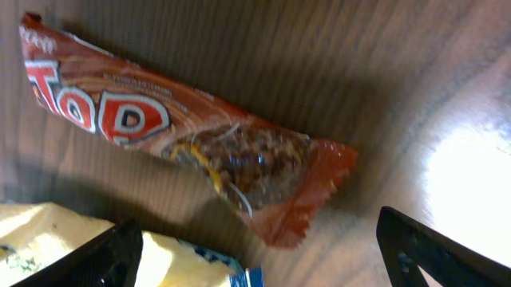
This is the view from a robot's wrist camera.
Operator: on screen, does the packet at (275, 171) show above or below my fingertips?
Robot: above
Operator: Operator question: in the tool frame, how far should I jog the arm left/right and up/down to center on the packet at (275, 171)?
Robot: 0.009 metres right, then 0.021 metres up
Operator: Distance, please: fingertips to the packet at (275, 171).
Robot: 0.025 metres
